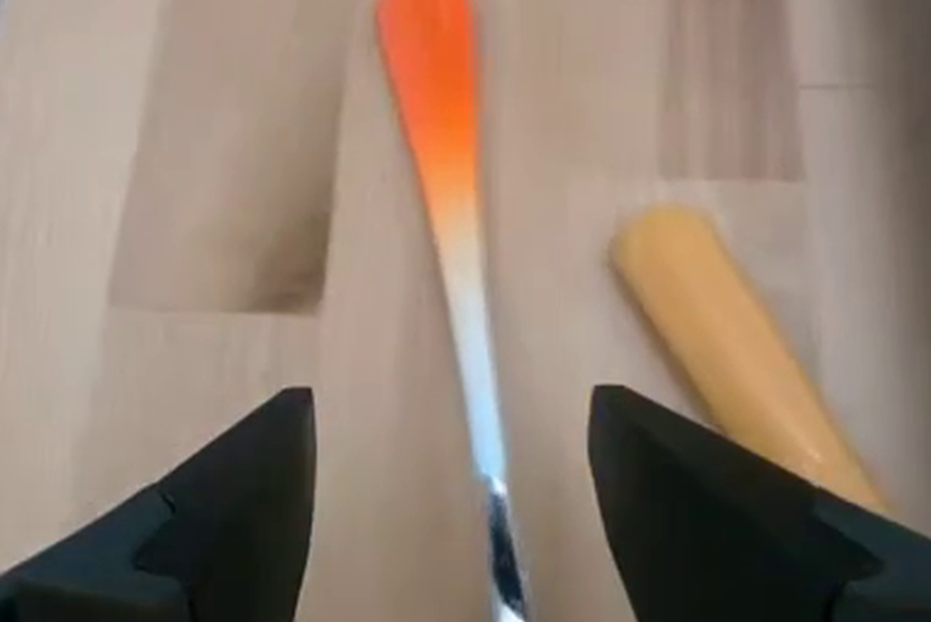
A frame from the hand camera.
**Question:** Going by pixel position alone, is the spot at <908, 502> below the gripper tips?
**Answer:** Yes

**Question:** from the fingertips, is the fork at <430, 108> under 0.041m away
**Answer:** No

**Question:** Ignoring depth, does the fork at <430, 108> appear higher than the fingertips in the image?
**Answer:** Yes

